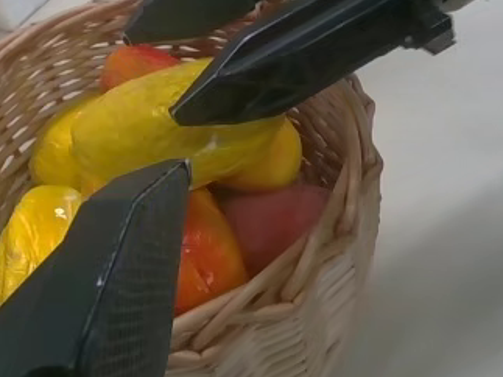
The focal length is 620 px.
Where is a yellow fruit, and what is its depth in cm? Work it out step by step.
Pixel: (273, 170)
Edge pixels: (246, 191), (300, 141)
Apparent span = √((300 - 246)² + (191 - 141)²) = 74 px
Actual span ≈ 3.0 cm
Depth = focal length · actual span / apparent span = 620 · 3.0 / 74 = 25.1 cm
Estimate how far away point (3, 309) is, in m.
0.06
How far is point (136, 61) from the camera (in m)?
0.30
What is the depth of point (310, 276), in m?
0.19
